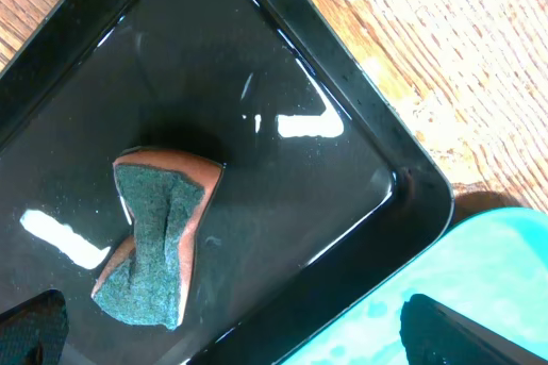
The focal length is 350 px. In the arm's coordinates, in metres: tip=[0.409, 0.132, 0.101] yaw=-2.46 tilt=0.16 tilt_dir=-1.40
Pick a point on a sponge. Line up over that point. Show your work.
Sponge: at (166, 179)
Going straight down, the gripper lands at: (219, 190)
Gap right in the picture ≈ -0.025 m
Gap up in the picture ≈ 0.015 m
Picture right, in the arm's axes = (cos(yaw), sin(yaw)) = (cos(-2.46), sin(-2.46)) = (-0.777, -0.630)
Picture up, in the arm's axes = (-sin(yaw), cos(yaw)) = (0.630, -0.777)
Move = gap right × picture right + gap up × picture up = -0.025 × (-0.777, -0.630) + 0.015 × (0.630, -0.777) = (0.029, 0.004) m
Goal = tip + move = (0.409, 0.132) + (0.029, 0.004) = (0.438, 0.136) m
Distance to move = √(0.029² + 0.004²) = 0.029 m
Lined up already (within 0.02 m)? 0.029 ≥ 0.02, so no
